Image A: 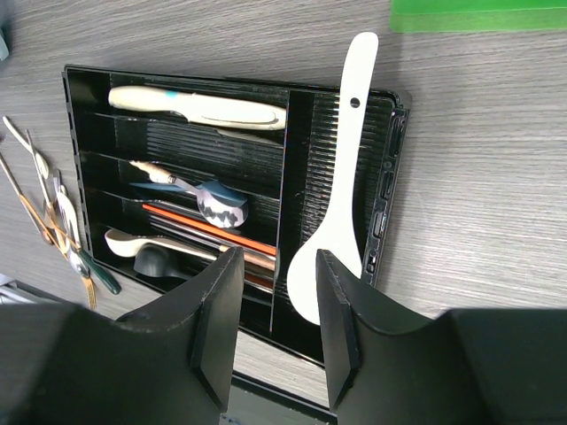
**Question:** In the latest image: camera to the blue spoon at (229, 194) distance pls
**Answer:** 300 mm

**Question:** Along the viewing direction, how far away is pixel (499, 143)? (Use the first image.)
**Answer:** 225 mm

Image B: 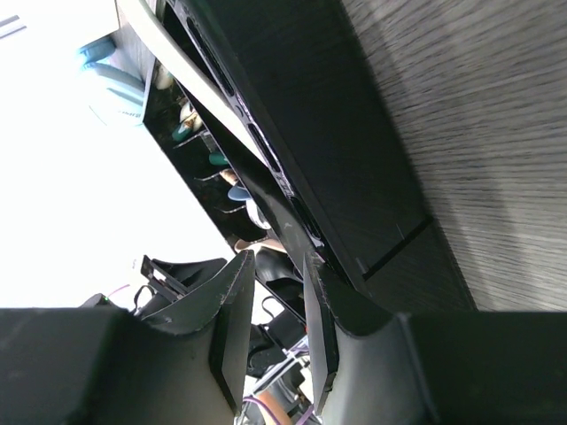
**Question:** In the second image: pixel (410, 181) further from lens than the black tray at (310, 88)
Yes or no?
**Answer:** Yes

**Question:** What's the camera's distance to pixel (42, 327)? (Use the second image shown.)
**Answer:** 33 mm

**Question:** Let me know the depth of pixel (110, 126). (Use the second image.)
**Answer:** 535 mm

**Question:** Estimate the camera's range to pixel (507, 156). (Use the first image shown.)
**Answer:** 225 mm

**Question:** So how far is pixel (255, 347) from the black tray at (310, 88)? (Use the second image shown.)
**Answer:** 557 mm

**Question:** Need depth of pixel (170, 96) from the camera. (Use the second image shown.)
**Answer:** 336 mm

